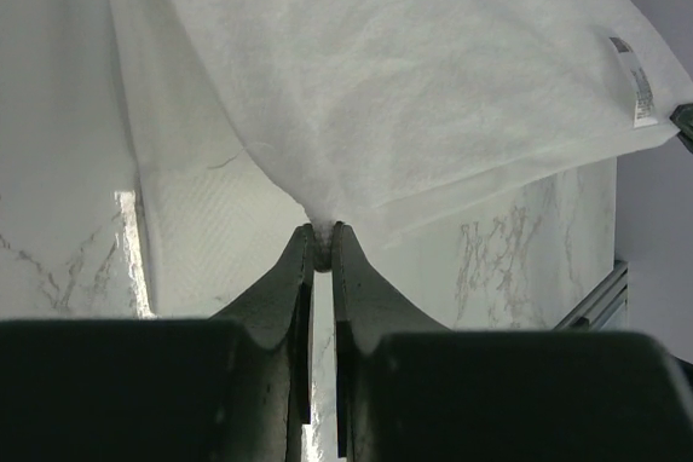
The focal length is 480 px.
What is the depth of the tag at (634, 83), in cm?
38.0
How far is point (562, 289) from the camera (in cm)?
63.5
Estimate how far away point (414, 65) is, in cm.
29.4
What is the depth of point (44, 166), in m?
0.208
